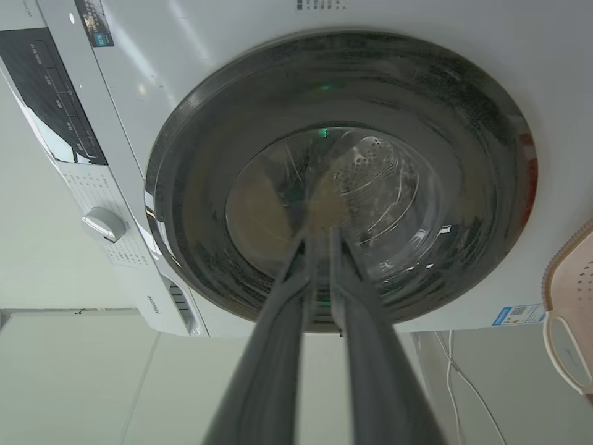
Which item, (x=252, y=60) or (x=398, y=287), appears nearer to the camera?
(x=252, y=60)

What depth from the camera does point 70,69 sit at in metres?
0.36

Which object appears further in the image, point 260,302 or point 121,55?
point 260,302

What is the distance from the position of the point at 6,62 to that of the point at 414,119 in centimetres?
47.8

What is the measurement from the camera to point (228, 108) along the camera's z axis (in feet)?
1.04

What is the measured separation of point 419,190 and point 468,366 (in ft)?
3.02

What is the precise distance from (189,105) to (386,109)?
0.20 meters

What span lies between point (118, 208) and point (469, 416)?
123.5 centimetres

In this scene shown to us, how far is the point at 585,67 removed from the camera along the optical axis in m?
0.32

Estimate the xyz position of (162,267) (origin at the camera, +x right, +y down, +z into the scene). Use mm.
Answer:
(-224, 75, 523)

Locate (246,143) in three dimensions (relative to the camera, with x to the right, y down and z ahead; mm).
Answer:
(-56, -90, 347)

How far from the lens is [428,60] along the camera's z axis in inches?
10.97

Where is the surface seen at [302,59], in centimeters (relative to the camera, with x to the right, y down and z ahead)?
(0.6, -15.3, 28.3)

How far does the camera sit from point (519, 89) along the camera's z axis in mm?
330

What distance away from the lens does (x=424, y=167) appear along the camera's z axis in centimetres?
37.7

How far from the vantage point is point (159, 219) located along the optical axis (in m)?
0.40

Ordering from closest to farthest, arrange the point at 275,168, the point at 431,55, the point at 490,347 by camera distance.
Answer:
1. the point at 431,55
2. the point at 275,168
3. the point at 490,347

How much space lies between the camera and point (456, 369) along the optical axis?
108.7 centimetres

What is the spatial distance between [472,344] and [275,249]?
0.90 m

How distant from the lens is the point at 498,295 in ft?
1.79

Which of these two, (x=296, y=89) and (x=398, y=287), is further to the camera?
(x=398, y=287)

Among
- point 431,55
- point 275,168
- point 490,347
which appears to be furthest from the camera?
point 490,347

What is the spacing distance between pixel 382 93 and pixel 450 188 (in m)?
0.16
